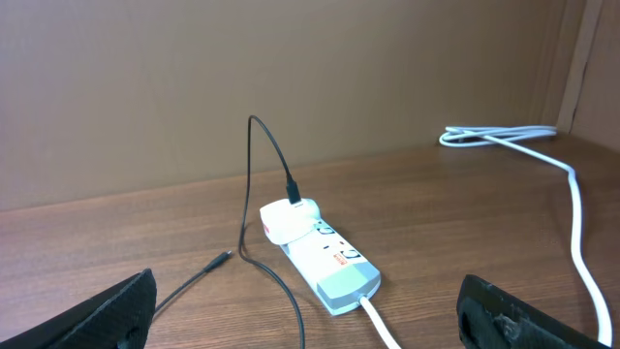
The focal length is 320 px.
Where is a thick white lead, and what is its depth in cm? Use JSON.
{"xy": [575, 241], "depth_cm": 33.7}
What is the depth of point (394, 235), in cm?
40.2
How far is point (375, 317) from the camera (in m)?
0.278
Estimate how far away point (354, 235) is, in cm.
41.3
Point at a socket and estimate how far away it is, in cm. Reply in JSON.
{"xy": [325, 257], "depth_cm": 34.3}
